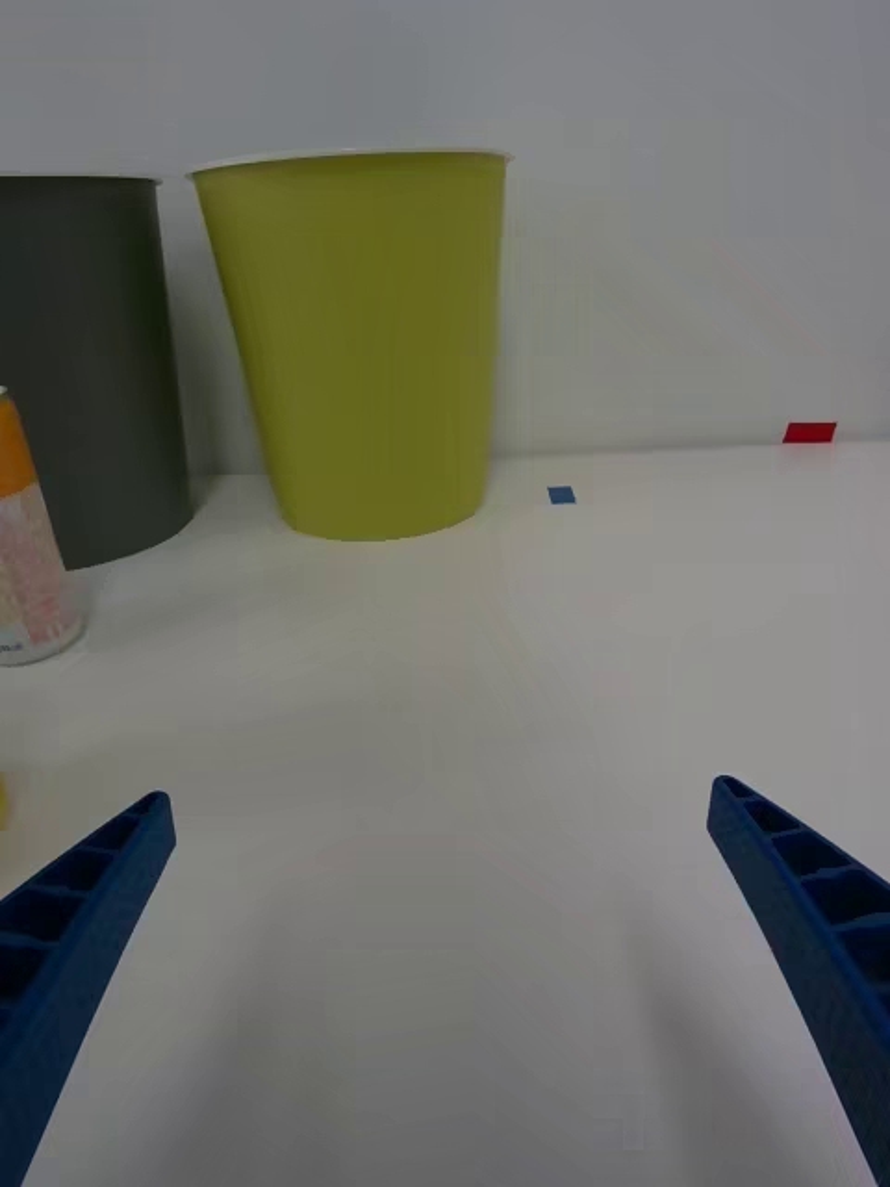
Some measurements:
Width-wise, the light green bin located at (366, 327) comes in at 7 in.
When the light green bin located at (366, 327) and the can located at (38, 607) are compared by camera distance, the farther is the light green bin.
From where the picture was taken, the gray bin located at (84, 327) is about 17 in away.
